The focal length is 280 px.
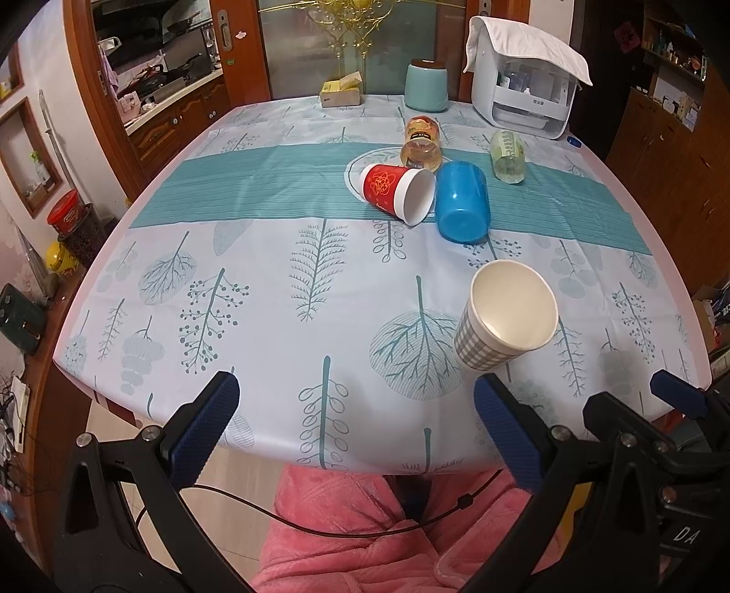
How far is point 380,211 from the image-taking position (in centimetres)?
37.0

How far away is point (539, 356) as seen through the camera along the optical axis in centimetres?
24.0

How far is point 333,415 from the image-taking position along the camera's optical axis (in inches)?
8.73

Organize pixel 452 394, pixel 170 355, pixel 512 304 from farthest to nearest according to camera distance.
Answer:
pixel 170 355
pixel 452 394
pixel 512 304

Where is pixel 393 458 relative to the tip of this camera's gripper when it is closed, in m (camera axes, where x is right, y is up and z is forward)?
(0.029, -0.104, 0.068)

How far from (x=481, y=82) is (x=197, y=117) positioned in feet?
5.763

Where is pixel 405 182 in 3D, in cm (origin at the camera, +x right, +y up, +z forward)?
(5.4, 12.0, 30.0)

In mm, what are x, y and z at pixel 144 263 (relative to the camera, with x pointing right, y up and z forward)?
(-324, 38, 335)

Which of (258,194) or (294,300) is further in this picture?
(258,194)

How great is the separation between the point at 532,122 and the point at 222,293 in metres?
0.815

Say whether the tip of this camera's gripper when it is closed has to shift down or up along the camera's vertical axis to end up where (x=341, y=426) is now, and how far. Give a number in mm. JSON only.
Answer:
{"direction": "down", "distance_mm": 81}

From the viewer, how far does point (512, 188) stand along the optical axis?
41.0 cm

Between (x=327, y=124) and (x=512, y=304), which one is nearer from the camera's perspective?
(x=512, y=304)

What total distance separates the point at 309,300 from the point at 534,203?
0.394 meters

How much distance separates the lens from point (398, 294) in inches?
11.44

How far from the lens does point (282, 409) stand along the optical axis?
0.737 feet

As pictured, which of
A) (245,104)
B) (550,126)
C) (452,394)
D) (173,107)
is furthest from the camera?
(173,107)

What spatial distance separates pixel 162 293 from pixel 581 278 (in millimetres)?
563

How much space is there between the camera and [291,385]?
0.238 meters

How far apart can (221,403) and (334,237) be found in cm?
27.3

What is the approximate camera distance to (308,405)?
0.227m

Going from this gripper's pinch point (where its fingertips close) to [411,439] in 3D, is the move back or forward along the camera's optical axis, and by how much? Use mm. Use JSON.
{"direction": "forward", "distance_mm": 77}

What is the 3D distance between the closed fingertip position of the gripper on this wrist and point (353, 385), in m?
0.118

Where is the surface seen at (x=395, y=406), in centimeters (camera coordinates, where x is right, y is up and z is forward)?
(3.2, -10.1, 22.5)

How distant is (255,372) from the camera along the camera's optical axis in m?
0.245

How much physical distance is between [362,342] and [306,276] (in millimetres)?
101
